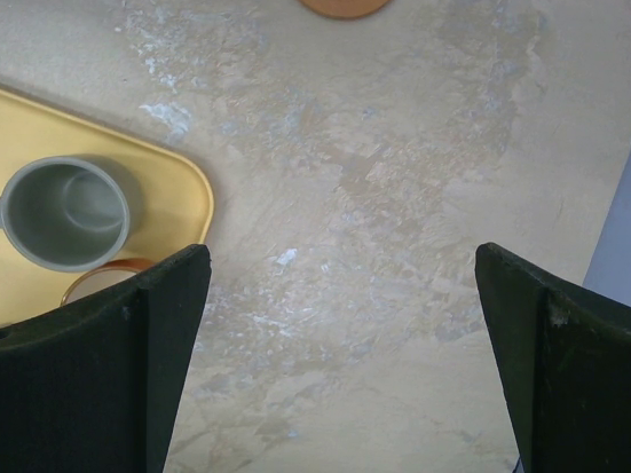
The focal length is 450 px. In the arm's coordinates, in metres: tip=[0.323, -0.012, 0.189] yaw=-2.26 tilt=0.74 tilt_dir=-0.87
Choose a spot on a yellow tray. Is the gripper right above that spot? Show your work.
Yellow tray: at (15, 129)
Spot straight below the gripper: (303, 185)
Gap right in the picture: about -0.182 m
Gap up in the picture: about 0.040 m
Picture right, in the arm's axes = (cos(yaw), sin(yaw)) = (cos(-2.26), sin(-2.26)) = (-0.636, -0.772)
Picture up, in the arm's axes = (-sin(yaw), cos(yaw)) = (0.772, -0.636)
Move = gap right * picture right + gap up * picture up = -0.182 * (-0.636, -0.772) + 0.040 * (0.772, -0.636) = (0.147, 0.115) m
Goal = tip + move = (0.323, -0.012) + (0.147, 0.115) = (0.470, 0.103) m
Distance to move = sqrt(0.147^2 + 0.115^2) = 0.187 m
Lined up (within 0.02 m)? 0.187 >= 0.02, so no
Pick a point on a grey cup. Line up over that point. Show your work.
Grey cup: at (69, 210)
Spot straight below the gripper: (303, 185)
Gap right in the picture: about -0.153 m
Gap up in the picture: about -0.011 m
Picture right, in the arm's axes = (cos(yaw), sin(yaw)) = (cos(-2.26), sin(-2.26)) = (-0.636, -0.772)
Picture up, in the arm's axes = (-sin(yaw), cos(yaw)) = (0.772, -0.636)
Move = gap right * picture right + gap up * picture up = -0.153 * (-0.636, -0.772) + (-0.011) * (0.772, -0.636) = (0.089, 0.125) m
Goal = tip + move = (0.323, -0.012) + (0.089, 0.125) = (0.412, 0.113) m
Distance to move = sqrt(0.089^2 + 0.125^2) = 0.153 m
Already lined up (within 0.02 m)? 0.153 >= 0.02, so no
